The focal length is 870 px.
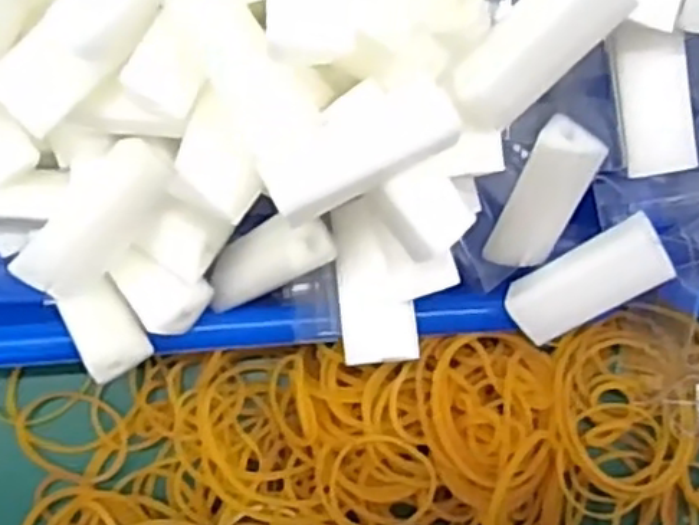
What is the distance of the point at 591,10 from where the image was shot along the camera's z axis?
19.9 centimetres

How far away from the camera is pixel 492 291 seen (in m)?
0.263

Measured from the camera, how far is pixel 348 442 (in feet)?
0.845

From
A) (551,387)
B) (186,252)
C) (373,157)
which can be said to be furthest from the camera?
(551,387)

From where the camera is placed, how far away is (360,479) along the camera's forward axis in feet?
0.864

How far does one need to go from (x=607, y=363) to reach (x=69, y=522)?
0.590ft

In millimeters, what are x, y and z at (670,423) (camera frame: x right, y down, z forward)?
(106, 53, 281)

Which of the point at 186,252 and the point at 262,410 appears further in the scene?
the point at 262,410

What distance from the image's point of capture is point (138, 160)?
22.0 centimetres

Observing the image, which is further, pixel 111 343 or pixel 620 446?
pixel 620 446

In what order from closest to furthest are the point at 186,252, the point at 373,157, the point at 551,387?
the point at 373,157 → the point at 186,252 → the point at 551,387

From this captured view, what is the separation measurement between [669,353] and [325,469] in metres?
0.119

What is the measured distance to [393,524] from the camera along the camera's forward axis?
267 mm

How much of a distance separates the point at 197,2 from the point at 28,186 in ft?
0.266

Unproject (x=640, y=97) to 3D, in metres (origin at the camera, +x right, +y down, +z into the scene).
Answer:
(0.078, -0.044, 0.229)

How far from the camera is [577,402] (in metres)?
0.283

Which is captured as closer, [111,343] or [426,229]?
[426,229]

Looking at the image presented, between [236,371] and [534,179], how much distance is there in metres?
0.113

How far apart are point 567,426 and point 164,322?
0.131m

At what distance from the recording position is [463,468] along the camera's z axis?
26.0 cm

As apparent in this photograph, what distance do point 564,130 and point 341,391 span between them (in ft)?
0.329

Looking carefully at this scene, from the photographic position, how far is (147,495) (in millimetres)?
278

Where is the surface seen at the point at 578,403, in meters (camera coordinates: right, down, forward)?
(0.075, 0.046, 0.283)
